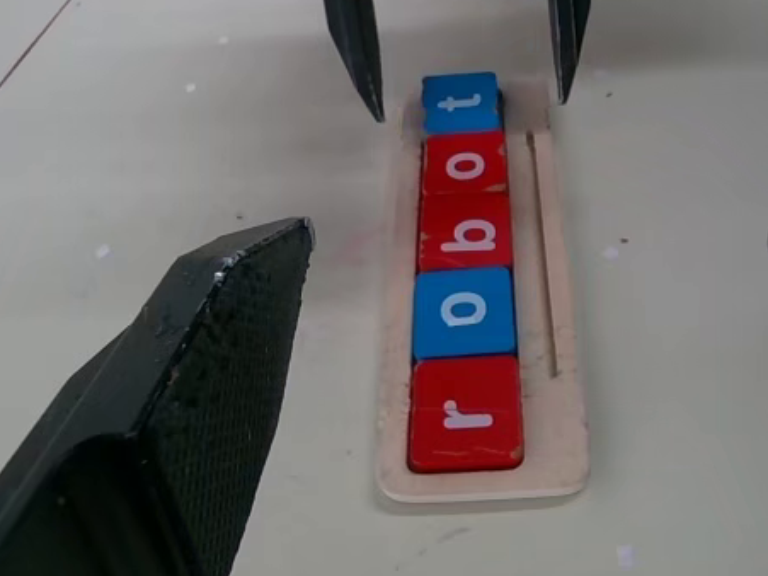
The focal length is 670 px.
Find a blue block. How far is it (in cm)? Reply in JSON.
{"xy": [465, 316], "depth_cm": 20.6}
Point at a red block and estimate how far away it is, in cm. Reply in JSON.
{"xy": [465, 401], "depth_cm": 18.9}
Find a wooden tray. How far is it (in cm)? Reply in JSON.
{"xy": [555, 423], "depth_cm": 18.7}
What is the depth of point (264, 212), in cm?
25.0
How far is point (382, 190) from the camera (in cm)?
25.3
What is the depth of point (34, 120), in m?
0.291
